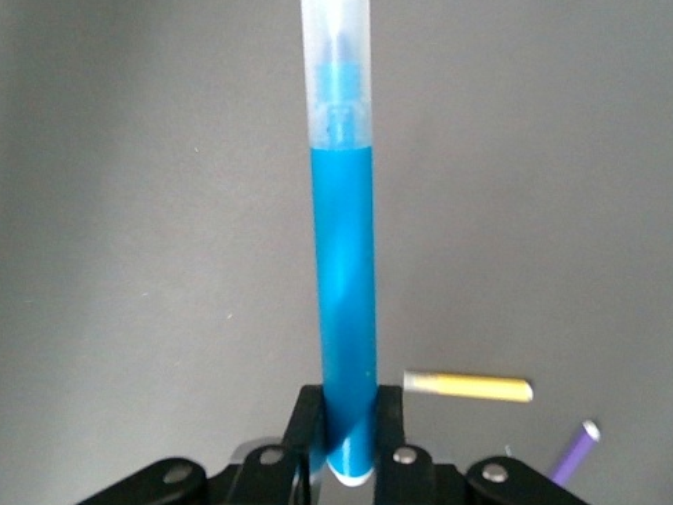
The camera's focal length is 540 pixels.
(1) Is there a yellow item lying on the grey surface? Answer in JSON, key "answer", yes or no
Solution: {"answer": "yes"}
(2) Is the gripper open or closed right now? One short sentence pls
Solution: The gripper is closed around the item between its fingers.
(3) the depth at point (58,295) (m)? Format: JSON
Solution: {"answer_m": 0.523}
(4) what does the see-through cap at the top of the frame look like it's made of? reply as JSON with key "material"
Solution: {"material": "plastic"}
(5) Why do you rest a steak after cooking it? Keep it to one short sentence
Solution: Resting helps the meat hold on to its juices when you cut it.
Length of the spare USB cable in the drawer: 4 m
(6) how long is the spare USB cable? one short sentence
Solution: The spare USB cable is 4 m long.
